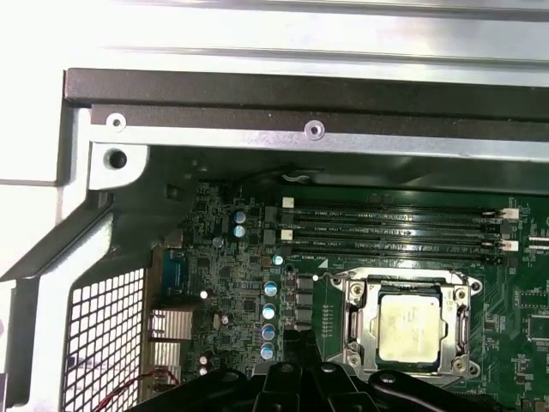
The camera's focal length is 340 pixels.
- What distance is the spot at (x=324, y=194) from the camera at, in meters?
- I'd estimate 0.231 meters.
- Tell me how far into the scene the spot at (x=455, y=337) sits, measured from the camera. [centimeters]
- I'd say 22.0 centimeters.
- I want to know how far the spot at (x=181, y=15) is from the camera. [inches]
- Roughly 10.3 inches.
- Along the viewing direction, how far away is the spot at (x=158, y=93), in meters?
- Maybe 0.084 meters.
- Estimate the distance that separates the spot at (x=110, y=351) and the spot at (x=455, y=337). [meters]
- Estimated: 0.206 meters.
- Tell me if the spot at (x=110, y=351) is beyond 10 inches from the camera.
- No
